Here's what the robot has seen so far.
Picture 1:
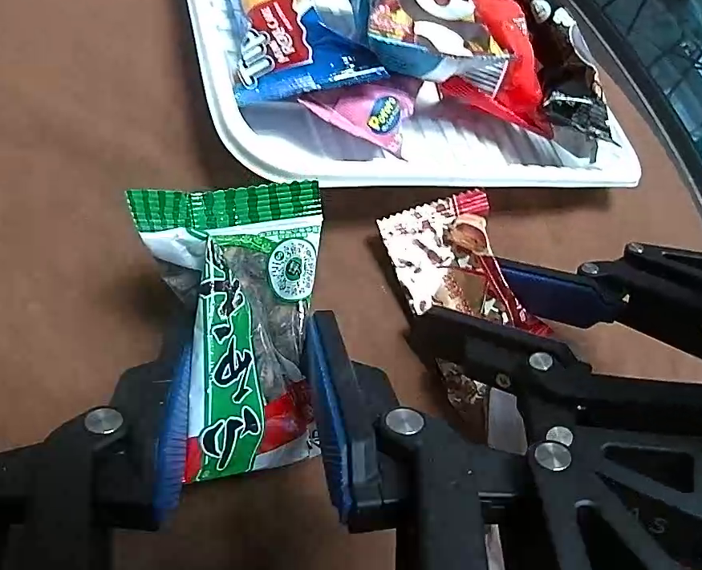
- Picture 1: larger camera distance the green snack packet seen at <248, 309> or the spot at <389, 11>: The spot at <389, 11>
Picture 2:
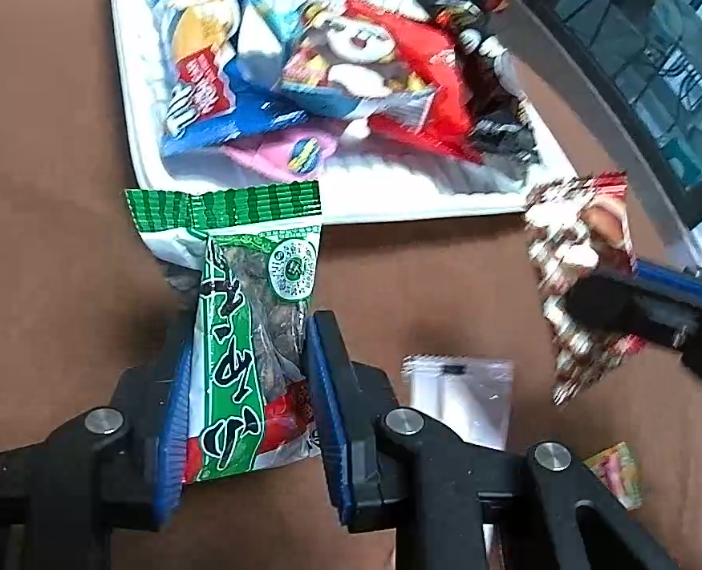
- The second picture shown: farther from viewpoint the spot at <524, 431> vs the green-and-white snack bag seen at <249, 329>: The spot at <524, 431>
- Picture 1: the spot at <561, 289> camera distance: 170 mm
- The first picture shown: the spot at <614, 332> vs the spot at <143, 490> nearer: The spot at <143, 490>
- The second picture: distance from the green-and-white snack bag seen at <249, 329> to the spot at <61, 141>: 126 mm
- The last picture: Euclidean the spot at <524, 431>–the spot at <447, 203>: 112 mm
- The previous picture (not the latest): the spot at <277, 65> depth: 171 mm
